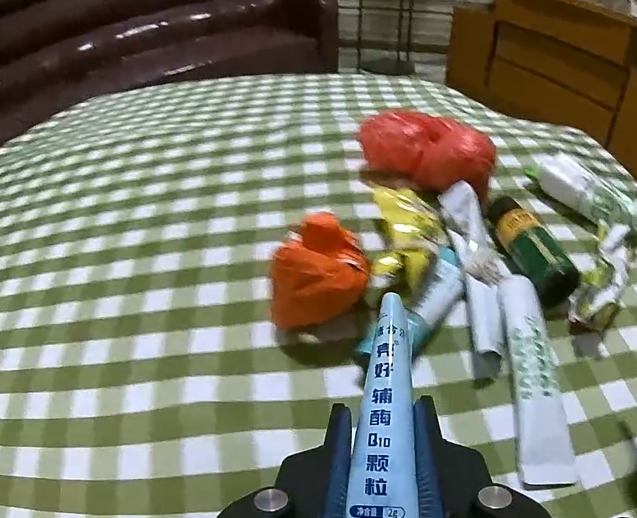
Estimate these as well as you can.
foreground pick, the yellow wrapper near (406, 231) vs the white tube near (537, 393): white tube
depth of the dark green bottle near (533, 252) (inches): 7
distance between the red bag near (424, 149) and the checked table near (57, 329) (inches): 9
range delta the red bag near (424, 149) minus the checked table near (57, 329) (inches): 2
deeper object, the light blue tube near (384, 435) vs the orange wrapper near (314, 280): orange wrapper
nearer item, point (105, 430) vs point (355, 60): point (105, 430)
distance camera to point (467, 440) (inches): 6
